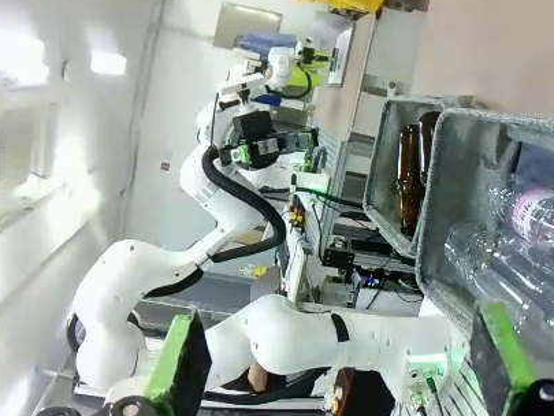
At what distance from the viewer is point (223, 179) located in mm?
817

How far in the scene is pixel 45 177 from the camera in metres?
3.078

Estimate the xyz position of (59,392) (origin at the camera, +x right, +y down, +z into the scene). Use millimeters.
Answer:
(-1689, 1408, 3410)

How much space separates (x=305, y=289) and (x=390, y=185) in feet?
5.146

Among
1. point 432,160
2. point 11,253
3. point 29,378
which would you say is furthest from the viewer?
point 29,378

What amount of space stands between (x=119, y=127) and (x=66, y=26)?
164.2cm

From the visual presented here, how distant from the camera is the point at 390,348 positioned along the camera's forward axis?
2.921 ft

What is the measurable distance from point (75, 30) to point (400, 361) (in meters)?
3.165

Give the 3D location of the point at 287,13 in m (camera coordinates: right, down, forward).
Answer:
(0.093, -2.136, 5.180)

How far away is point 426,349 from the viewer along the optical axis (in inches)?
34.60

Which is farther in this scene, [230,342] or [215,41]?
[215,41]

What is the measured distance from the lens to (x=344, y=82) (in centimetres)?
237.2

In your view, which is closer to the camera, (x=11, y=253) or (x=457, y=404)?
(x=457, y=404)

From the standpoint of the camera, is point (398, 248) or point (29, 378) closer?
point (398, 248)

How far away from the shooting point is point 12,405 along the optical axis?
2800 mm

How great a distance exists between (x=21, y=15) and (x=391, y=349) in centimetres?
256.9

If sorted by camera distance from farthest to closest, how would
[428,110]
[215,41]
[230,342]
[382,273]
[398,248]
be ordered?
[215,41] > [382,273] > [230,342] > [428,110] > [398,248]

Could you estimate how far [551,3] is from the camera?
0.505 metres

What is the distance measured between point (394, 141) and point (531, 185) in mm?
422

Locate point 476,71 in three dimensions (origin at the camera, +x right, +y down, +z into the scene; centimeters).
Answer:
(30.5, -20.9, 70.2)

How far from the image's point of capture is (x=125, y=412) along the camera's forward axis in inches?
4.10

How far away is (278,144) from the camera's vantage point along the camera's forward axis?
0.747m

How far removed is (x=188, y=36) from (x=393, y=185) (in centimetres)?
476.6
